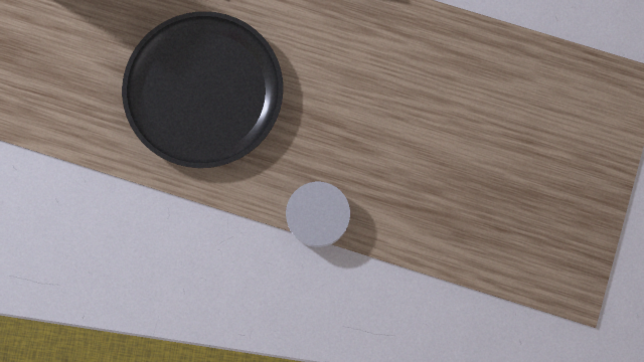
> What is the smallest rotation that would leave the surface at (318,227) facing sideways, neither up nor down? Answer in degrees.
90
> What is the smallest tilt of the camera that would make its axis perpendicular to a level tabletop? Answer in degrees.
9
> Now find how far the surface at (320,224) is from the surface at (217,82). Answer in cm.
16
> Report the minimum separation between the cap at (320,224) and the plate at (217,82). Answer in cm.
5
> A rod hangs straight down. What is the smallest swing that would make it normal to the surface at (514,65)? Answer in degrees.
0
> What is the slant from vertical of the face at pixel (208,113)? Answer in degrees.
90
